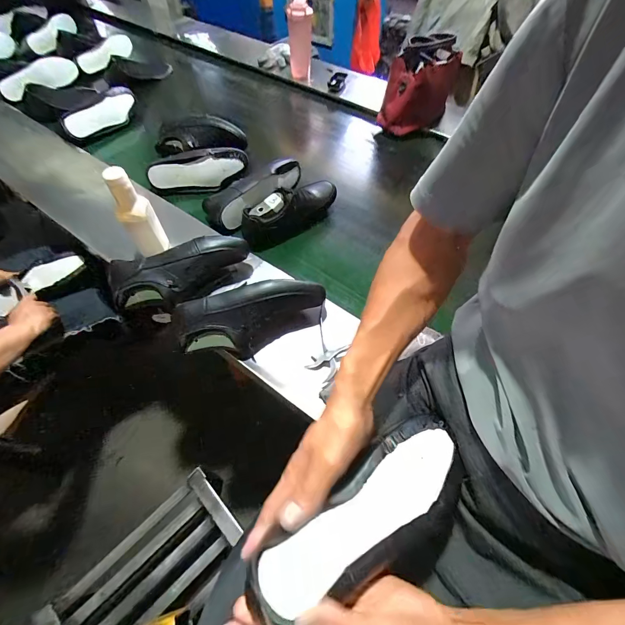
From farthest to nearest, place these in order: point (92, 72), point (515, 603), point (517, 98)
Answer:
1. point (92, 72)
2. point (515, 603)
3. point (517, 98)

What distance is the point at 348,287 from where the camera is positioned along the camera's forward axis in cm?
80.4

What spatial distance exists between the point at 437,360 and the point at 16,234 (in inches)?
90.72

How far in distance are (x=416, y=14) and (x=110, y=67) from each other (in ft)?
4.422

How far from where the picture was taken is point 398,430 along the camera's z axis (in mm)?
376

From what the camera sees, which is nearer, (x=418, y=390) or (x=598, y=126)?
(x=598, y=126)

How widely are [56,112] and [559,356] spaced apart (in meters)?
1.698

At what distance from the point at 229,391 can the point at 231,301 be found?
792 millimetres

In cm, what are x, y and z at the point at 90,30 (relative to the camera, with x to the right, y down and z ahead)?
(-107.1, -136.1, 158.8)

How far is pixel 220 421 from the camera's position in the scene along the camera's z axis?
50.35 inches

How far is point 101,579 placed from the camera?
0.845 meters

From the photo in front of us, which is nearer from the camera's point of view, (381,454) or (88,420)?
(381,454)

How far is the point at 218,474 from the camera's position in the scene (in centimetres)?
113.8

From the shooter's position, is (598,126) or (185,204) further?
(185,204)

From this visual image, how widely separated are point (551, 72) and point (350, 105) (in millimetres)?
1228

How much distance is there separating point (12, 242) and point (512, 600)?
8.124ft

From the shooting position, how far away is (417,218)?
1.219 ft

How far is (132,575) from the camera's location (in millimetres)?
840

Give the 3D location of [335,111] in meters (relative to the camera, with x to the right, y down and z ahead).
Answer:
(0.086, -0.751, 1.229)

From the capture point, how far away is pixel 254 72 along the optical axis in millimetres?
1375

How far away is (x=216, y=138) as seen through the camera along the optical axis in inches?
39.34

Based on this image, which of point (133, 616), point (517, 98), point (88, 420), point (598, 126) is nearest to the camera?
point (598, 126)

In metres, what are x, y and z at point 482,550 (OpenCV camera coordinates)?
(0.186, 0.261, 0.361)
